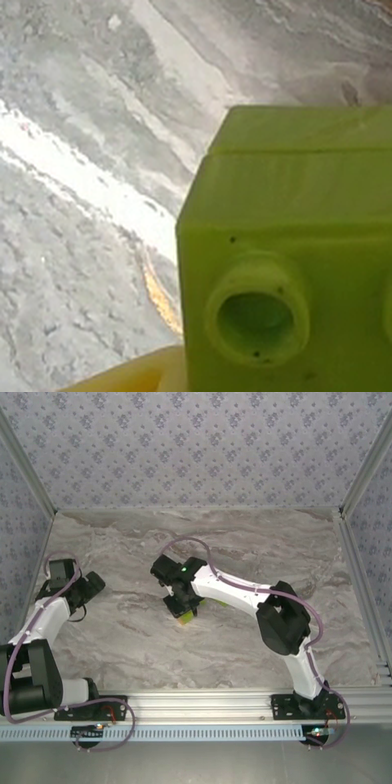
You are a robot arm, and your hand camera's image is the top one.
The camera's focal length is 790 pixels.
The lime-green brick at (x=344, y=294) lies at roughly 0.07 m from the camera.
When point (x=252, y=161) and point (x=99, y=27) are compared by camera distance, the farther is point (x=99, y=27).
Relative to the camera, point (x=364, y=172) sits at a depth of 0.08 m.
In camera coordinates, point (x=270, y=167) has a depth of 0.09 m.
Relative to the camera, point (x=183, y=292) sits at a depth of 0.08 m.
